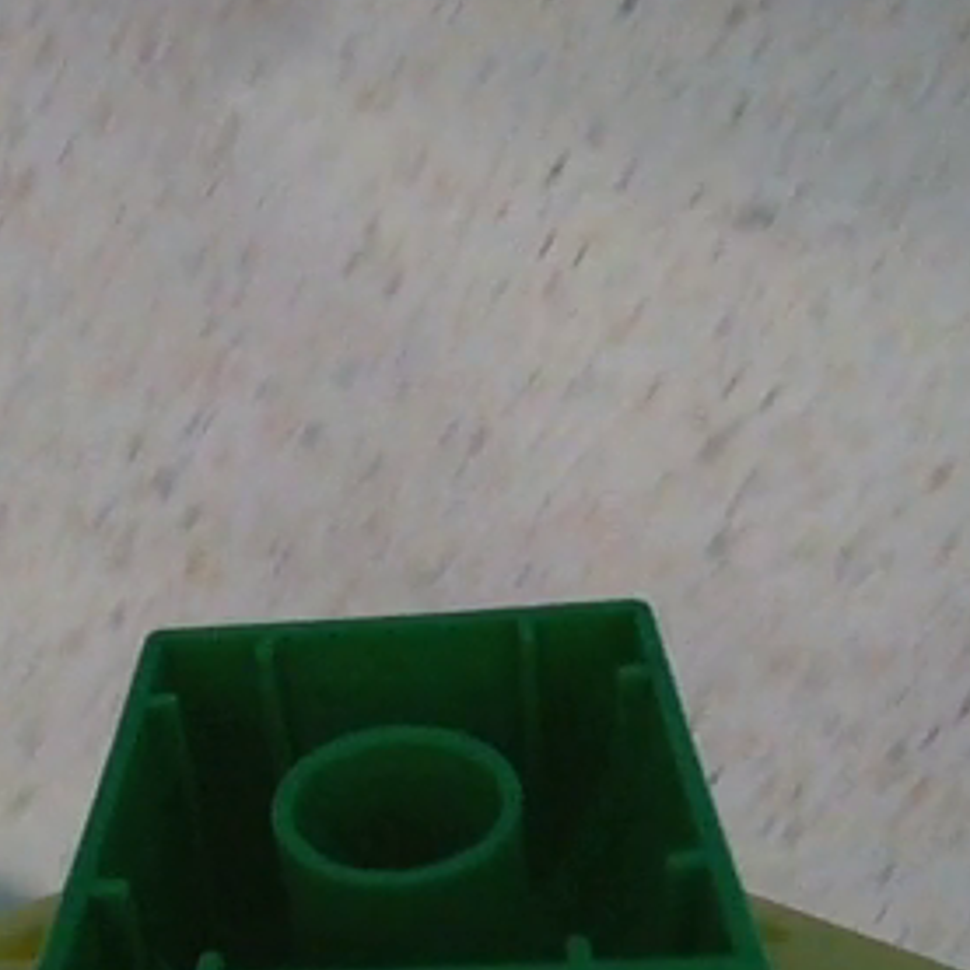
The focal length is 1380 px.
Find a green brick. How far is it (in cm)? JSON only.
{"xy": [400, 894], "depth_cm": 8.0}
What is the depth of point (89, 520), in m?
0.250
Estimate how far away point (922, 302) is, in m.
0.256
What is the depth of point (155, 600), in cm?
25.0
